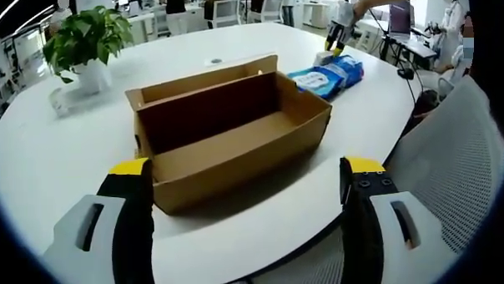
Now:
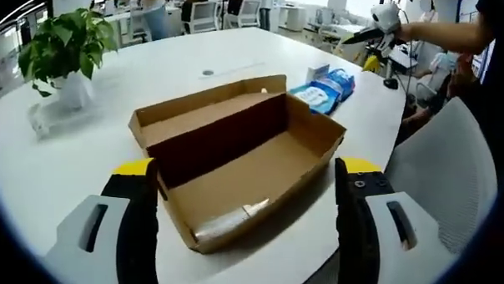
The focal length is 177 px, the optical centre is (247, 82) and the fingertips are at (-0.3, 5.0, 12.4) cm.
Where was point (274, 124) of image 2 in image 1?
[265, 102]
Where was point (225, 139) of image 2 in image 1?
[213, 110]
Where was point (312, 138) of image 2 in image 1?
[299, 115]
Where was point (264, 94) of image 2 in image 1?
[257, 74]
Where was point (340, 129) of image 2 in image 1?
[323, 105]
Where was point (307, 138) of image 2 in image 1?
[295, 115]
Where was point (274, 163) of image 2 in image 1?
[258, 132]
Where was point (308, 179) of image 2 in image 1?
[289, 150]
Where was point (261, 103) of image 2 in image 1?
[249, 79]
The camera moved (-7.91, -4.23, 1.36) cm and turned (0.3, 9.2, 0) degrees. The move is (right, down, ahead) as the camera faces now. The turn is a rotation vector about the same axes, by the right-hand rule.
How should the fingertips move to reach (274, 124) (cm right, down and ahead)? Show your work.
Match in image 1: (265, 102)
Lens distortion: small
Corrected for the turn = (265, 102) rotated by (-0.3, -9.2, 0) degrees = (237, 103)
Disparity in x = 237 − 274 = -37 px
Pixels from centre = 237 − 247 = -10 px
Depth = (focal length × move right − pixels from centre × move ahead) / disparity = (177 × (-7.91) − (-10) × 1.36) / (-37) = (-1400.07 − (-13.6)) / (-37) = -1386.47 / (-37) = 37.5 cm
Right of the camera ≈ 5.8 cm
Down from the camera ≈ 9.1 cm
From the fingertips = (right, down, depth) − fingertips = (5.8, 9.1, 37.5) − (-0.3, 5.0, 12.4) = (6.1, 4.1, 25.1) cm
Between the fingers? no
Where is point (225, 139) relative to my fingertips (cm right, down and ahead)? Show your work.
Match in image 1: (213, 110)
Lens distortion: small
Corrected for the turn = (213, 110) rotated by (-0.3, -9.2, 0) degrees = (182, 112)
Disparity in x = 182 − 225 = -43 px
Pixels from centre = 182 − 247 = -65 px
Depth = (focal length × move right − pixels from centre × move ahead) / disparity = (177 × (-7.91) − (-65) × 1.36) / (-43) = (-1400.07 − (-88.4)) / (-43) = -1311.67 / (-43) = 30.5 cm
Right of the camera ≈ -3.9 cm
Down from the camera ≈ 10.2 cm
From the fingertips = (right, down, depth) − fingertips = (-3.9, 10.2, 30.5) − (-0.3, 5.0, 12.4) = (-3.6, 5.2, 18.1) cm
Between the fingers? no
